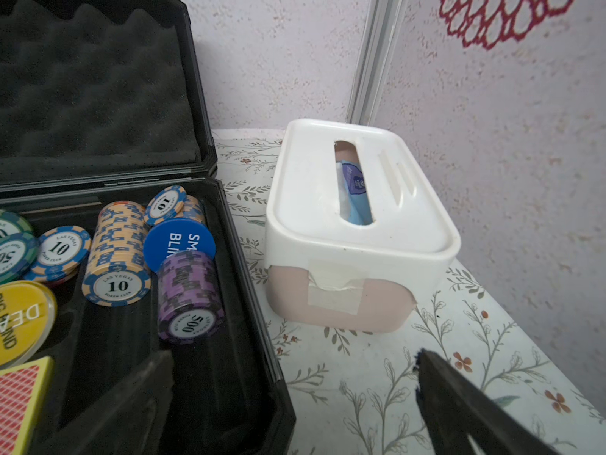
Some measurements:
> Let me know the depth of the surface at (241, 348).
14.9 cm.
> How much distance lies between the surface at (77, 195) and the chips at (115, 271), point to point?
9.1 cm.
> Give the depth of the chips at (115, 271) relative to the camera.
16.8 cm.
> How far is the surface at (241, 348) from the surface at (335, 261)?
7.3 cm.
> Compute the depth of the surface at (339, 62) in camera coordinates.
46.0 cm.
